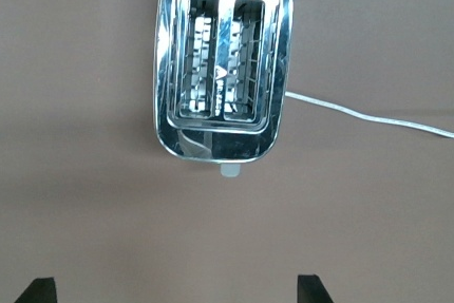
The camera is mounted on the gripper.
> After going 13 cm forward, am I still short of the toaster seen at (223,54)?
yes
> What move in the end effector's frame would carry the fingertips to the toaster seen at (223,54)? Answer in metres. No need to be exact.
0.04 m right, 0.12 m up and 0.32 m forward
